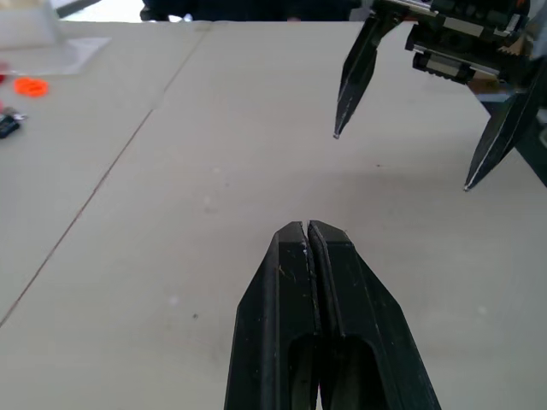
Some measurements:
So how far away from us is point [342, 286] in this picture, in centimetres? It's roughly 6.5 cm from the lens.
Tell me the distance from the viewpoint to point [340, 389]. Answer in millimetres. Looks like 61 mm.
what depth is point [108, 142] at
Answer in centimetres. 33.4 cm.
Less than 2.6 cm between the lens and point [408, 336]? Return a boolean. false
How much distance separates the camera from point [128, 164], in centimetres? Point [128, 164] sits about 30.7 cm away.
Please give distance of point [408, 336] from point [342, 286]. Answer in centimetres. Looks like 1.5 cm.
